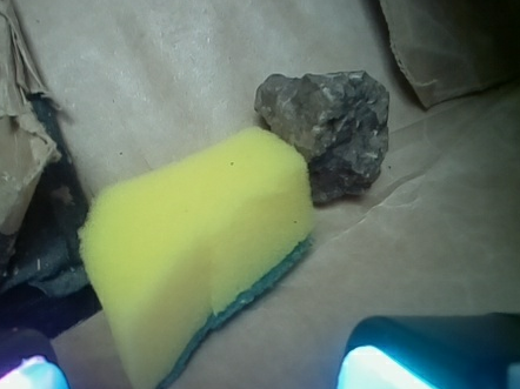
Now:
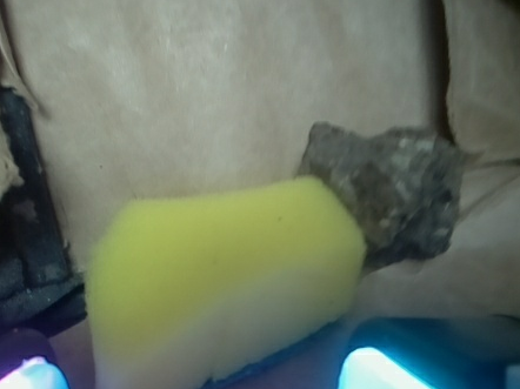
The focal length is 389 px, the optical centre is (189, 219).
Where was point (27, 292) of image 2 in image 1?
[71, 270]
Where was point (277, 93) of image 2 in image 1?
[256, 69]
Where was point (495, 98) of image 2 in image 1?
[437, 42]
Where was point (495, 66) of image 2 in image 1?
[430, 17]
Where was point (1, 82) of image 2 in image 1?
[31, 90]
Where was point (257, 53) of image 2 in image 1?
[234, 41]
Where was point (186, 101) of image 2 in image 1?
[184, 87]
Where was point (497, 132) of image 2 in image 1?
[445, 69]
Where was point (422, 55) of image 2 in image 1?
[369, 22]
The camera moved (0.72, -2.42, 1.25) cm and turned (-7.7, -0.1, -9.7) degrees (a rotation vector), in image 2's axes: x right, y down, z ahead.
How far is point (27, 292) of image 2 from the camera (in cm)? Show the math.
In image 1: (71, 270)
Lens distortion: small
With the camera's turn undone = (71, 270) rotated by (7.7, 0.1, 9.7) degrees = (70, 197)
Disparity in y = 197 - 292 = -95 px
Pixels from centre = 197 - 219 = -22 px
Depth = (focal length · move down - pixels from centre · move ahead) / disparity = (389 · (-2.42) - (-22) · 1.25) / (-95) = (-941.38 - (-27.5)) / (-95) = -913.88 / (-95) = 9.6 cm
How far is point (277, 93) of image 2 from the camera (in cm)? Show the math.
In image 1: (256, 69)
Lens distortion: small
With the camera's turn undone = (256, 69) rotated by (7.7, 0.1, 9.7) degrees = (291, 20)
Disparity in y = 20 - 93 = -73 px
Pixels from centre = 20 - 219 = -199 px
Depth = (focal length · move down - pixels from centre · move ahead) / disparity = (389 · (-2.42) - (-199) · 1.25) / (-73) = (-941.38 - (-248.75)) / (-73) = -692.63 / (-73) = 9.5 cm
